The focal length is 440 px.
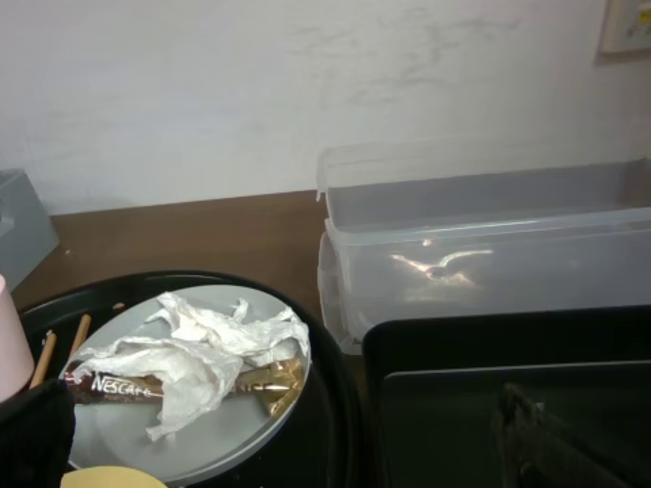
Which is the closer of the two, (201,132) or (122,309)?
(122,309)

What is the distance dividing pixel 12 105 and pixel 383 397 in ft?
1.949

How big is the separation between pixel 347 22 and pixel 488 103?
206 mm

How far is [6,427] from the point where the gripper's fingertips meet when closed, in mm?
51

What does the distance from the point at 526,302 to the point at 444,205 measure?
6.55 inches

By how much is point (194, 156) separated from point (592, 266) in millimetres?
476

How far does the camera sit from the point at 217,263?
0.473 meters

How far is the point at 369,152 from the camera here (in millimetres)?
443

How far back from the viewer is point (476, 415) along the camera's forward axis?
11.24 inches

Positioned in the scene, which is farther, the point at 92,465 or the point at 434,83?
the point at 434,83

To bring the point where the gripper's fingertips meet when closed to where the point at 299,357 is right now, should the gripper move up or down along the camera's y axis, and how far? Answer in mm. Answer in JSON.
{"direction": "down", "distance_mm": 48}

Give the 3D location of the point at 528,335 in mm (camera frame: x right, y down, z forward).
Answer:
(135, 62, 310)

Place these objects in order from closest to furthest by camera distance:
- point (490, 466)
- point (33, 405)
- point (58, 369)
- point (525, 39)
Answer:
point (33, 405)
point (490, 466)
point (58, 369)
point (525, 39)

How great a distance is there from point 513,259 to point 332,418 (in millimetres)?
157

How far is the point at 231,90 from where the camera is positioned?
552mm

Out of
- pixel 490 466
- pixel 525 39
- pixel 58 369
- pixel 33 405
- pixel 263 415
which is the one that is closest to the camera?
pixel 33 405

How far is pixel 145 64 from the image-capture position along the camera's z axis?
20.90 inches

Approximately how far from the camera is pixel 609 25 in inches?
20.94

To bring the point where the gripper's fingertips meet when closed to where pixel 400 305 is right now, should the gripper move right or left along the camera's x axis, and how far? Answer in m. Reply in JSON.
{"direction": "right", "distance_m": 0.063}

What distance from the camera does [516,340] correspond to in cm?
31.1

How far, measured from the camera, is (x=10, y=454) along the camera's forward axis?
6.9 cm

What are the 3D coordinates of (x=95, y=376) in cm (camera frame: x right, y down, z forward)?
(-17.1, 9.8, 31.0)

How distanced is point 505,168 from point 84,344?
1.383 ft

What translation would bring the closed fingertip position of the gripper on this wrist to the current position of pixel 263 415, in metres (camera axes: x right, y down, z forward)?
(-0.032, 0.080, 0.197)

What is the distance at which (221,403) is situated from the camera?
0.988ft

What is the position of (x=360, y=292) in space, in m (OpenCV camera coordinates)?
(0.024, 0.034, 0.318)

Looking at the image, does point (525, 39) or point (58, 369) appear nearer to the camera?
point (58, 369)
